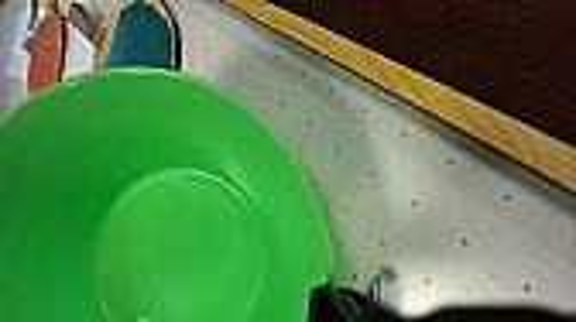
**Determine whether the spot at pixel (526, 296) or the green bowl at (162, 207) is closer to the camera. Reply in plain English.**
Of the spot at pixel (526, 296) and the green bowl at (162, 207), the shallower in depth is the spot at pixel (526, 296).

**In this picture, how far from the camera is the spot at pixel (36, 265)? Reply in plain English.**
The image puts the spot at pixel (36, 265) at a depth of 174 millimetres.

**Pick the farther one: the spot at pixel (529, 238) or the spot at pixel (159, 53). Reply in plain English.**
Given the spot at pixel (529, 238) and the spot at pixel (159, 53), the farther one from the lens is the spot at pixel (159, 53).

